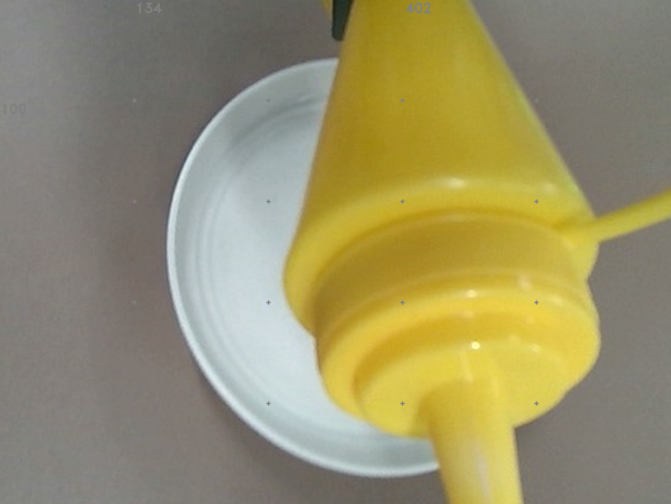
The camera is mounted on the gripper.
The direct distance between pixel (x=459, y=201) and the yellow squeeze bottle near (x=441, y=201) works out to 0.1 inches.
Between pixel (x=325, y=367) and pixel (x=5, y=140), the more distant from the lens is pixel (x=5, y=140).
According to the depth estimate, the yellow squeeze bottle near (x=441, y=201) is 3.3 inches from the camera.
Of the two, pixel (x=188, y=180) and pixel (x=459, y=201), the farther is pixel (x=188, y=180).
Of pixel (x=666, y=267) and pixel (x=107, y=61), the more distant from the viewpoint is pixel (x=666, y=267).
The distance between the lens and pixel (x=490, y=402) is 3.4 inches.
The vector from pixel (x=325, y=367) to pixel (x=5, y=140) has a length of 9.7 inches.
